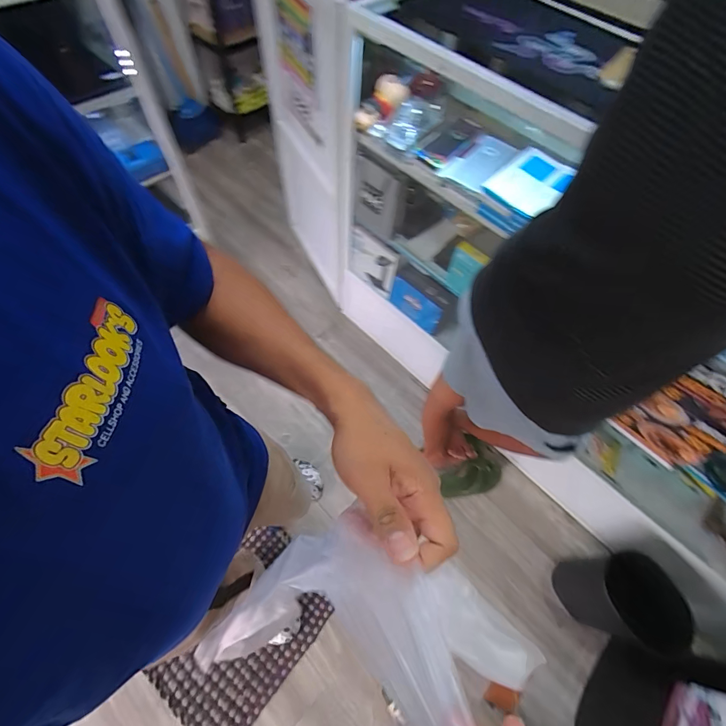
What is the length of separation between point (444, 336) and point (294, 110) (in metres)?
0.863

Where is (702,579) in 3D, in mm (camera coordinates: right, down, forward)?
(906, 579, 985)

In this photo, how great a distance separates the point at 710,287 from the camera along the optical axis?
0.377 meters

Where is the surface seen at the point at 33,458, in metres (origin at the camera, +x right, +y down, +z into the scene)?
(-0.139, 0.040, 0.156)

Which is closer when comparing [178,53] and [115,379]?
[115,379]

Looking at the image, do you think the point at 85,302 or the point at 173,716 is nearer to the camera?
the point at 85,302

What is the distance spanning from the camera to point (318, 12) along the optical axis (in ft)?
2.635

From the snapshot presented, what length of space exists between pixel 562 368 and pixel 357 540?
1.385 ft

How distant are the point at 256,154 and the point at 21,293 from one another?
2.201m

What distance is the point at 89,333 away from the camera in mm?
181

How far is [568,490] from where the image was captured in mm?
1209

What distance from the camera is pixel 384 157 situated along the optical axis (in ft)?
3.069

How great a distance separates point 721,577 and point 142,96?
198.5cm

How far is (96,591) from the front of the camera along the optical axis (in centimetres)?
20.1

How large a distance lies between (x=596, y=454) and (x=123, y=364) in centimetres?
120.9

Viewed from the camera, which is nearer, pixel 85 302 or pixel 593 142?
pixel 85 302

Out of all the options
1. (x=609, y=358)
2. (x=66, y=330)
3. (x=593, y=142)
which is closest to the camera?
(x=66, y=330)

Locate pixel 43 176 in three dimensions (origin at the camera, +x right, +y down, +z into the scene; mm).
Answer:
(-147, -86, 170)

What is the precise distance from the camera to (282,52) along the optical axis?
3.399ft

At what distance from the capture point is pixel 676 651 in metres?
0.840

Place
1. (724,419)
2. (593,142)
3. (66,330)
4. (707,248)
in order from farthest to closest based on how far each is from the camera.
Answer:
(724,419) > (593,142) > (707,248) > (66,330)

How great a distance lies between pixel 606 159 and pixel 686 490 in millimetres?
957

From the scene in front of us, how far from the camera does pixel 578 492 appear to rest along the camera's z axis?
1.174 metres
